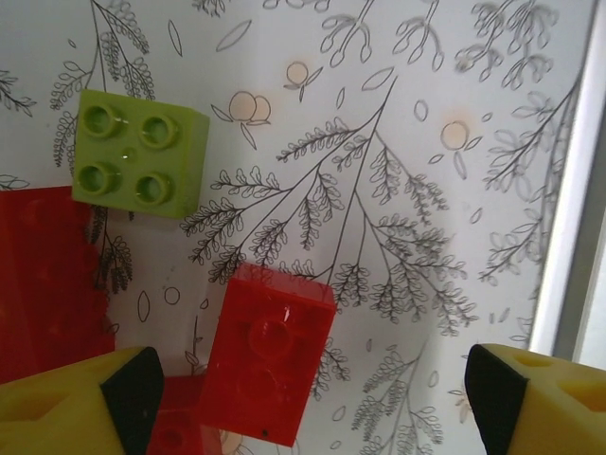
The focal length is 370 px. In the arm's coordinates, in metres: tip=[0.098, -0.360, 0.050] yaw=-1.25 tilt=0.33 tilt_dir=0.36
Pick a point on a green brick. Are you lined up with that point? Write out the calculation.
Green brick: at (140, 152)
Going straight down, the gripper lands at: (313, 340)
Offset right in the image: about -0.047 m
Offset up in the image: about 0.055 m
Image right, in the arm's axes = (cos(yaw), sin(yaw)) = (cos(-1.25), sin(-1.25)) = (0.315, -0.949)
Image up, in the arm's axes = (-sin(yaw), cos(yaw)) = (0.949, 0.315)
Move = offset right * image right + offset up * image up = -0.047 * (0.315, -0.949) + 0.055 * (0.949, 0.315) = (0.037, 0.062) m
Goal = tip + move = (0.098, -0.360) + (0.037, 0.062) = (0.135, -0.298) m
Distance to move = sqrt(0.037^2 + 0.062^2) = 0.072 m
Lined up (within 0.02 m)? 0.072 >= 0.02, so no
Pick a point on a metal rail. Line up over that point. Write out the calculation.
Metal rail: at (568, 190)
Going straight down, the gripper lands at: (313, 340)
Offset right in the image: about 0.087 m
Offset up in the image: about 0.042 m
Image right, in the arm's axes = (cos(yaw), sin(yaw)) = (cos(-1.25), sin(-1.25)) = (0.315, -0.949)
Image up, in the arm's axes = (-sin(yaw), cos(yaw)) = (0.949, 0.315)
Move = offset right * image right + offset up * image up = 0.087 * (0.315, -0.949) + 0.042 * (0.949, 0.315) = (0.067, -0.069) m
Goal = tip + move = (0.098, -0.360) + (0.067, -0.069) = (0.165, -0.429) m
Distance to move = sqrt(0.067^2 + (-0.069)^2) = 0.096 m
Lined up before the move (within 0.02 m)? 0.096 >= 0.02, so no
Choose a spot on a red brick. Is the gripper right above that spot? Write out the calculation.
Red brick: at (265, 355)
Going straight down, the gripper lands at: (313, 340)
Offset right in the image: about -0.014 m
Offset up in the image: about -0.005 m
Image right, in the arm's axes = (cos(yaw), sin(yaw)) = (cos(-1.25), sin(-1.25)) = (0.315, -0.949)
Image up, in the arm's axes = (-sin(yaw), cos(yaw)) = (0.949, 0.315)
Move = offset right * image right + offset up * image up = -0.014 * (0.315, -0.949) + (-0.005) * (0.949, 0.315) = (-0.009, 0.012) m
Goal = tip + move = (0.098, -0.360) + (-0.009, 0.012) = (0.089, -0.348) m
Distance to move = sqrt((-0.009)^2 + 0.012^2) = 0.015 m
Lined up (within 0.02 m)? 0.015 < 0.02, so yes
